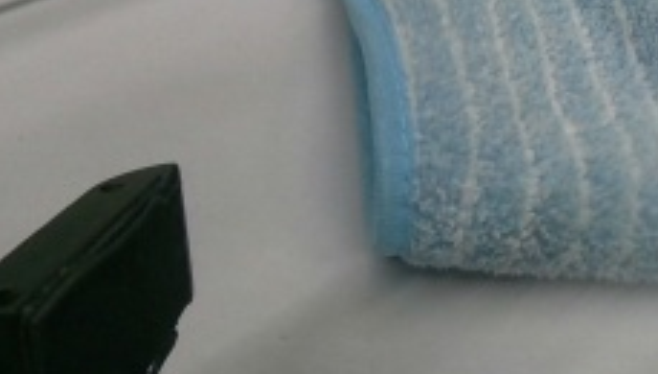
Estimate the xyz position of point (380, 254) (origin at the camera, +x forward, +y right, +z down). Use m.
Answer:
(0.150, 0.013, 0.016)

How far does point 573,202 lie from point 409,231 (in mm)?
38

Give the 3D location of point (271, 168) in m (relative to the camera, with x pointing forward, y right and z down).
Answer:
(0.162, -0.014, -0.005)

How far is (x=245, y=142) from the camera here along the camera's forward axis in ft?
0.544

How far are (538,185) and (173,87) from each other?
0.100 m

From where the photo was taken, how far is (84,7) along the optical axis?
0.622 ft

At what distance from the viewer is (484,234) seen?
0.139 meters

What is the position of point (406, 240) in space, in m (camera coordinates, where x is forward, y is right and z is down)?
(0.140, 0.018, 0.012)

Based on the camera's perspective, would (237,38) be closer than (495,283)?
No

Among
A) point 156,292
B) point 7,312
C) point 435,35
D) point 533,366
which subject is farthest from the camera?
point 435,35

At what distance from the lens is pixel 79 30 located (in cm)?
18.4

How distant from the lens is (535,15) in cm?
17.3

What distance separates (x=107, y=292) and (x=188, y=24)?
12.9cm

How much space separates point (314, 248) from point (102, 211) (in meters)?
0.075

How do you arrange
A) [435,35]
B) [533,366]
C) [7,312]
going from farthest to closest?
[435,35] > [533,366] > [7,312]

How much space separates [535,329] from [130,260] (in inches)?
3.85

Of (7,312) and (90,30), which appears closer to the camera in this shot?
(7,312)

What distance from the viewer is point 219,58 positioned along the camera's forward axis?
18.1 centimetres

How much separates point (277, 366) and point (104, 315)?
0.068m

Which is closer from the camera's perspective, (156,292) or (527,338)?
(156,292)

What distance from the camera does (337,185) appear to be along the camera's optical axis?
160 millimetres

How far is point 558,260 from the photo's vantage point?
141 mm

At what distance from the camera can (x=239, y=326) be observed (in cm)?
14.1
